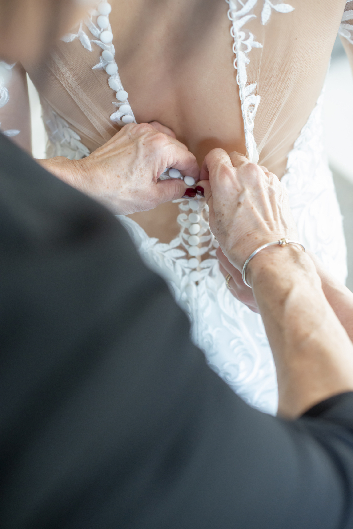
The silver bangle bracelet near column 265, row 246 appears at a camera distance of thirty-eight centimetres.
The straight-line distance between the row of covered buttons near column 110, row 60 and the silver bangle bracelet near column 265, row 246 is twenty-three centimetres.
